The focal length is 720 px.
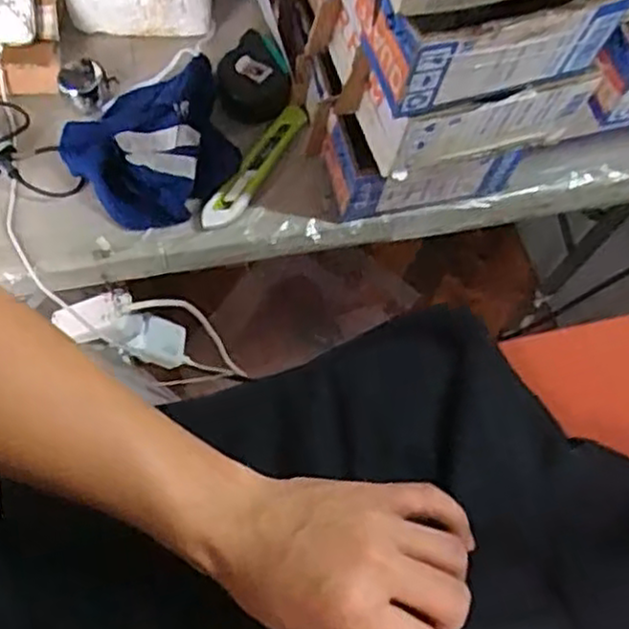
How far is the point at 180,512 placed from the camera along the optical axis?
13.76 inches

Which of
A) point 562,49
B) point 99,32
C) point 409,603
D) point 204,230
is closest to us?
point 409,603

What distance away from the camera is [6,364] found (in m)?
0.32

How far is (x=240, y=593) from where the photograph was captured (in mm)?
361

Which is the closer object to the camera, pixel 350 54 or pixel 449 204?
pixel 350 54

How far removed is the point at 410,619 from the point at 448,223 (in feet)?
1.44

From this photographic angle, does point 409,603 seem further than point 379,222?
No

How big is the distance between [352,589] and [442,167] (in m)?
0.39

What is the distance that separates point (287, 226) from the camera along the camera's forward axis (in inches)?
26.72

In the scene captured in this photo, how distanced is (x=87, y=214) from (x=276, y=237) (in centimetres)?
18.1

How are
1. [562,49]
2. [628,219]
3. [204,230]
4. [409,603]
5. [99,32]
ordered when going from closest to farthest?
[409,603] → [562,49] → [204,230] → [99,32] → [628,219]

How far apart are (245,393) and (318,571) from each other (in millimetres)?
165

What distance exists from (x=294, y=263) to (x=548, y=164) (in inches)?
33.13

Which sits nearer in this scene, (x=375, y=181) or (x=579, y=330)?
(x=579, y=330)

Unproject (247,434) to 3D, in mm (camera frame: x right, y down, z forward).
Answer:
(-42, 73, 441)

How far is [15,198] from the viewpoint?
0.66 metres

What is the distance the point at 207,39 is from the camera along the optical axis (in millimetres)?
753

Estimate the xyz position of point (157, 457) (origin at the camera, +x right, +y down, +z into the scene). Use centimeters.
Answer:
(-7.8, 7.1, 35.0)

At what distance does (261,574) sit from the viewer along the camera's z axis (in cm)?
35.1

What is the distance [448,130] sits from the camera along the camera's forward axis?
55.8 centimetres

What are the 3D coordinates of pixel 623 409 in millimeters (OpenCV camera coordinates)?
(194, 61, 490)

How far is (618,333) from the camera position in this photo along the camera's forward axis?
1.655 feet

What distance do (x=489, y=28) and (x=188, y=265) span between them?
0.34 m
